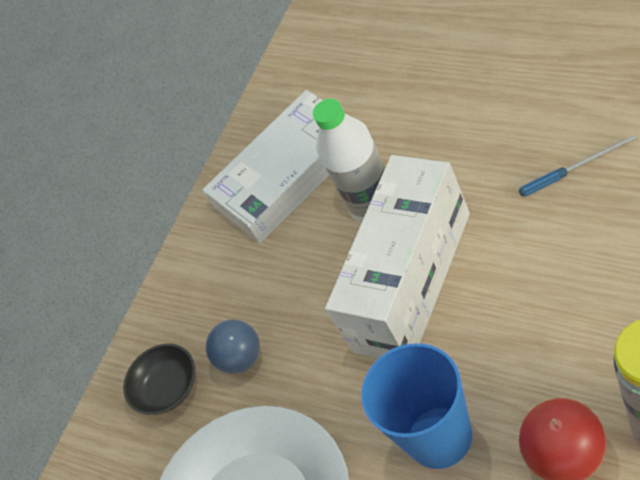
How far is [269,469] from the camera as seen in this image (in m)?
1.118

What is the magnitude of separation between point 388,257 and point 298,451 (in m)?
0.209

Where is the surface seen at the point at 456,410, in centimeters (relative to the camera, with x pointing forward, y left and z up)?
(98.3, -11.7, -14.7)

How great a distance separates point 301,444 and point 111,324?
1327 millimetres

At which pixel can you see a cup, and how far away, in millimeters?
[418,403], 1084 millimeters

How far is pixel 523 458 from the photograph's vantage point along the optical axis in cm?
100.1

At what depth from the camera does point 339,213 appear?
49.99 inches

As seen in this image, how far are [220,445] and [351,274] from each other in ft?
0.720

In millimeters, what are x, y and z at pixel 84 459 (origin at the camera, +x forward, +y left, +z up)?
(1202, 248, -231)

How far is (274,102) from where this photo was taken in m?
1.398

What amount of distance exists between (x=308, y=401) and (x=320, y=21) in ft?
1.746

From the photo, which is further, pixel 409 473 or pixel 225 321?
pixel 225 321

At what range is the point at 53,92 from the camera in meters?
2.844

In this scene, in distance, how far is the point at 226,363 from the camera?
1159mm

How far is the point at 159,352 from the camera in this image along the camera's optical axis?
122.6 cm

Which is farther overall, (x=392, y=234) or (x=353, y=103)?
(x=353, y=103)

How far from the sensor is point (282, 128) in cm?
131.9

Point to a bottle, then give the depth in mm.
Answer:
(348, 156), 1154 mm
